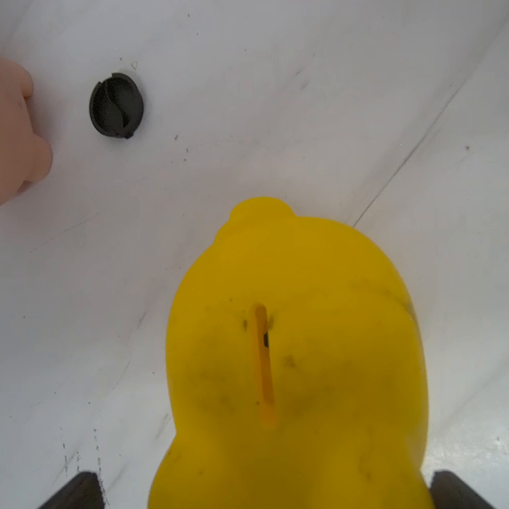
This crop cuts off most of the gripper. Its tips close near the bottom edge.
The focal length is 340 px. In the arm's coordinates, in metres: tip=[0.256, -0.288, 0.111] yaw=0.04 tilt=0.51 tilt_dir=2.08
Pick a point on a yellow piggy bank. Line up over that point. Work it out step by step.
Yellow piggy bank: at (295, 354)
Going straight down, the gripper lands at: (310, 390)
Error right in the image ≈ 0.008 m (measured parallel to the ground, though from here the point appears left of the landing spot)
Error up in the image ≈ 0.037 m
Image right, in the arm's axes = (cos(yaw), sin(yaw)) = (cos(0.04), sin(0.04)) = (0.999, 0.040)
Image up, in the arm's axes = (-sin(yaw), cos(yaw)) = (-0.040, 0.999)
Move = error right × image right + error up × image up = 0.008 × (0.999, 0.040) + 0.037 × (-0.040, 0.999) = (0.007, 0.037) m
Goal = tip + move = (0.256, -0.288) + (0.007, 0.037) = (0.263, -0.251) m
Distance to move = √(0.007² + 0.037²) = 0.038 m
Lined up to begin with (within 0.02 m)? 0.038 ≥ 0.02, so no
